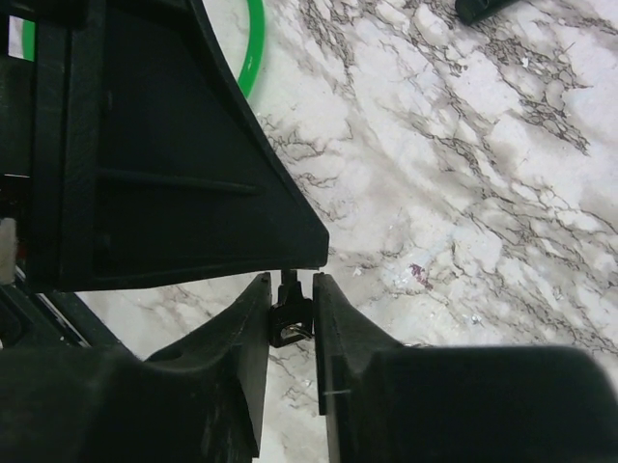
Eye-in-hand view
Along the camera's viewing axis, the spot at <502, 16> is 315 mm out.
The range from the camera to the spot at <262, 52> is 300 mm.
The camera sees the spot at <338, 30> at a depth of 317 mm.
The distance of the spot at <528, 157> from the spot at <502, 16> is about 122 mm.
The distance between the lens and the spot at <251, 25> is 301 mm.
